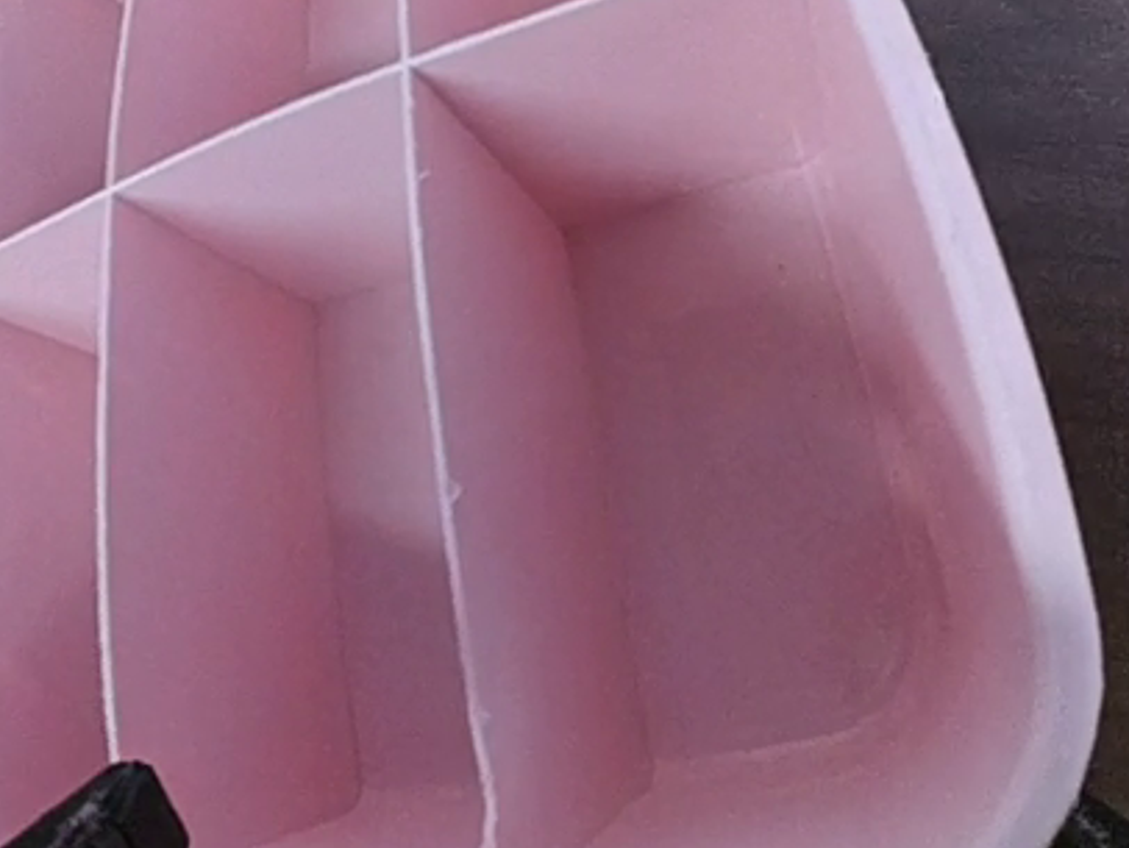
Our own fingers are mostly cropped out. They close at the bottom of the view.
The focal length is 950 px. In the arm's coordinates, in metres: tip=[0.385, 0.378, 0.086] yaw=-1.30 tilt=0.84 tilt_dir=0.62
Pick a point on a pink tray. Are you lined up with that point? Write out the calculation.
Pink tray: pixel (479, 435)
Spot straight below the gripper: (706, 766)
Offset right in the image ≈ -0.018 m
Offset up in the image ≈ 0.050 m
Image right, in the arm's axes = (cos(yaw), sin(yaw)) = (cos(-1.30), sin(-1.30)) = (0.267, -0.964)
Image up, in the arm's axes = (-sin(yaw), cos(yaw)) = (0.964, 0.267)
Move = offset right × image right + offset up × image up = -0.018 × (0.267, -0.964) + 0.050 × (0.964, 0.267) = (0.043, 0.031) m
New position = tip + move = (0.385, 0.378) + (0.043, 0.031) = (0.428, 0.409) m
Distance to move = √(0.043² + 0.031²) = 0.053 m
Lined up (within 0.02 m)? 0.053 ≥ 0.02, so no
